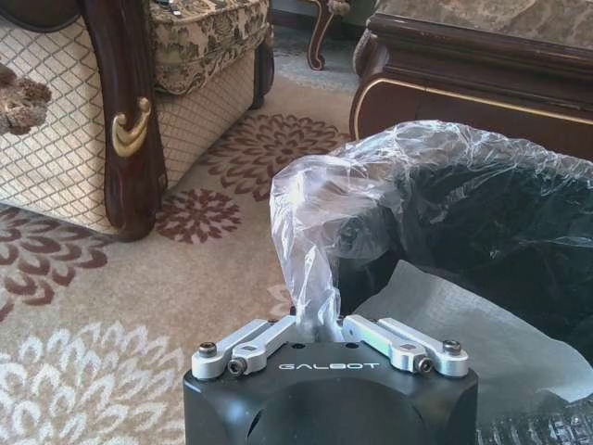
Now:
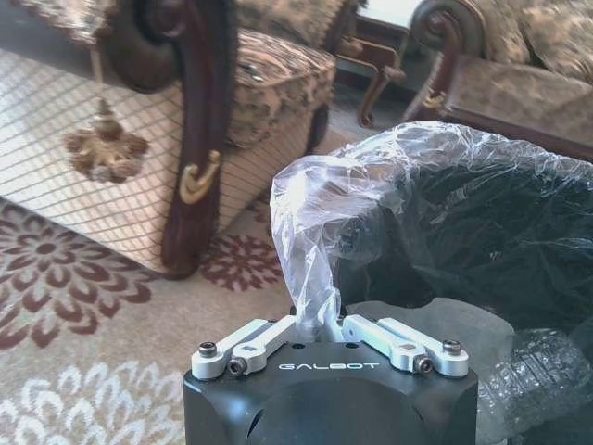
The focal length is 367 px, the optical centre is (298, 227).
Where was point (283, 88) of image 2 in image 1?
[209, 23]
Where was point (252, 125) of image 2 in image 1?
[182, 68]
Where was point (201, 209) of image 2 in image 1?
[142, 163]
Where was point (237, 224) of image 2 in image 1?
[190, 180]
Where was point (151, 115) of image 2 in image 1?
[61, 62]
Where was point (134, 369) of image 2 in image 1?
[97, 330]
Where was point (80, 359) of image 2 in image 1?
[39, 328]
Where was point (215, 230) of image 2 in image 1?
[165, 186]
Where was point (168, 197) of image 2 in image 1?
[100, 152]
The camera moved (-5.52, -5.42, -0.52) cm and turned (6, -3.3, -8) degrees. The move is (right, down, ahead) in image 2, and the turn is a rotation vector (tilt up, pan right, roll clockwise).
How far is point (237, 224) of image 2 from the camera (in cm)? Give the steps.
Match in image 1: (190, 180)
Lens distortion: small
Corrected for the turn = (190, 180) rotated by (-6, 3.3, 8) degrees = (218, 206)
Parallax in x = 218 - 237 = -19 px
Pixels from centre = 218 - 298 = -80 px
Depth = (focal length * move right - pixels from centre * move ahead) / parallax = (367 * (-5.52) - (-80) * (-0.52)) / (-19) = (-2025.84 - 41.6) / (-19) = -2067.44 / (-19) = 108.8 cm
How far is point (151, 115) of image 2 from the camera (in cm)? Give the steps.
Match in image 1: (61, 62)
Lens distortion: small
Corrected for the turn = (61, 62) rotated by (-6, 3.3, 8) degrees = (120, 83)
Parallax in y = 83 - 115 = -32 px
Pixels from centre = 83 - 227 = -144 px
Depth = (focal length * move down - pixels from centre * move ahead) / parallax = (367 * (-5.42) - (-144) * (-0.52)) / (-32) = (-1989.14 - 74.88) / (-32) = -2064.02 / (-32) = 64.5 cm
